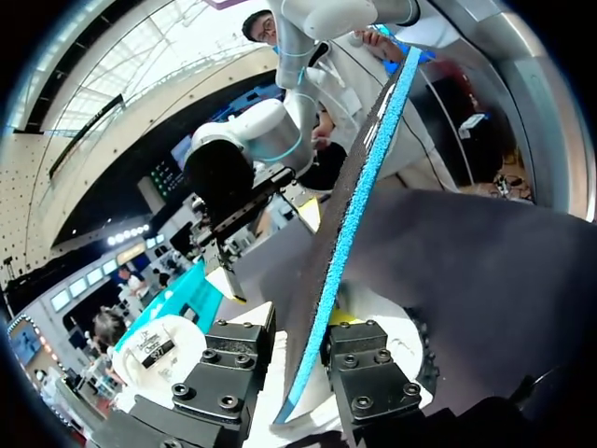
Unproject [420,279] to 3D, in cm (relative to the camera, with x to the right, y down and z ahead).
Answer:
(15.6, 6.5, 20.9)

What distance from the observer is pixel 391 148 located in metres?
0.641

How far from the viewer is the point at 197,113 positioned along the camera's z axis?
4713 millimetres

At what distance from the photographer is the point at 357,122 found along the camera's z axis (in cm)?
63.7

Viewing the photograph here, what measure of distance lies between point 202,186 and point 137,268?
659.3cm

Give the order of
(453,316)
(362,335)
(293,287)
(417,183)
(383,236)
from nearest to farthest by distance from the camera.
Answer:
(362,335)
(453,316)
(383,236)
(293,287)
(417,183)

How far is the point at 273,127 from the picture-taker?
1.059 ft

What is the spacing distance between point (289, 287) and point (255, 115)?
1.160ft

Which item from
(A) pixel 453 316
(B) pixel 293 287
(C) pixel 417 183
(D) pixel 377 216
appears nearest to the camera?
(A) pixel 453 316

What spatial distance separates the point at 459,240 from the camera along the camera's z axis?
0.205 m

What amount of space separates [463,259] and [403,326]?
17.1 cm

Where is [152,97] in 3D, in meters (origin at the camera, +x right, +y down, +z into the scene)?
(-4.488, -4.062, 3.851)

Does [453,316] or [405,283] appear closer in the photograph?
[453,316]

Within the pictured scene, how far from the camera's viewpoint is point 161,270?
16.021 ft

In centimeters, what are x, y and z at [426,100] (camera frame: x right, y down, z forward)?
(104.6, -103.1, 108.1)

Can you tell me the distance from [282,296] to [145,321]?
21.62 inches

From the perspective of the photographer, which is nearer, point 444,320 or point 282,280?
point 444,320

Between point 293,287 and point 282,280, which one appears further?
point 282,280

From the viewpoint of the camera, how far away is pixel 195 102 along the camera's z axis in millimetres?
4515

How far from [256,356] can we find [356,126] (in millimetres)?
759

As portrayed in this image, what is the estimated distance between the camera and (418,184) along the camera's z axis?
656 millimetres

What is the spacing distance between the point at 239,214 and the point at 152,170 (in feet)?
22.013

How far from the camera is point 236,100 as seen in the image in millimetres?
4929
